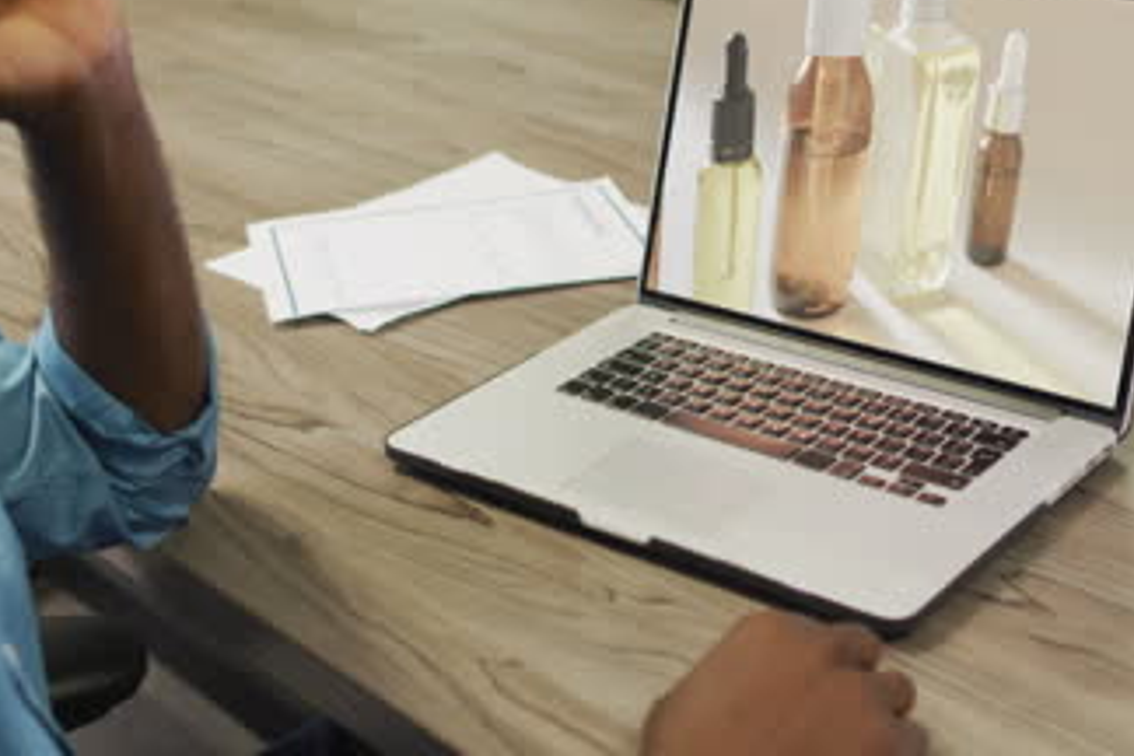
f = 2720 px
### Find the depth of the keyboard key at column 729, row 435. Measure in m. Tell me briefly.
The camera is separated from the keyboard key at column 729, row 435 by 1.41 m.

